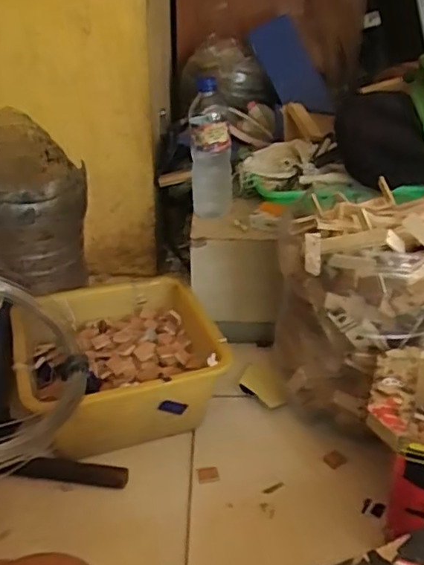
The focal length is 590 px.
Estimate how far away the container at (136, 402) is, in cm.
85.2
